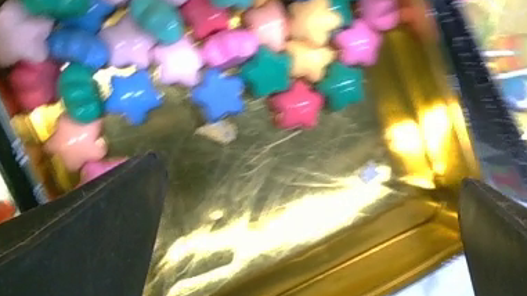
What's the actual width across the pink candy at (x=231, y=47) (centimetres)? Approx. 1.5 cm.
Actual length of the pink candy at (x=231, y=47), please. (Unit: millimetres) Approx. 25 mm.
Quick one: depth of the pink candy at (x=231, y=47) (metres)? Approx. 0.233 m.
